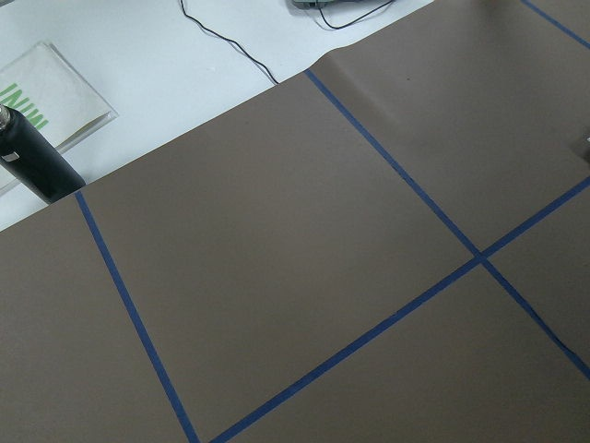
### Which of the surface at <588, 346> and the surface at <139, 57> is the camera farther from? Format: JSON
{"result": "surface at <139, 57>"}

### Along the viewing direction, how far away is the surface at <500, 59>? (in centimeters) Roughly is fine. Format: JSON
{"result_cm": 68}

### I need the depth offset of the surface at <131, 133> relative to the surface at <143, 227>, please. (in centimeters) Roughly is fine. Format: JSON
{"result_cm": 21}

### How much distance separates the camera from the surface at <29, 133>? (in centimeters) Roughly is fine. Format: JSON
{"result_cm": 62}

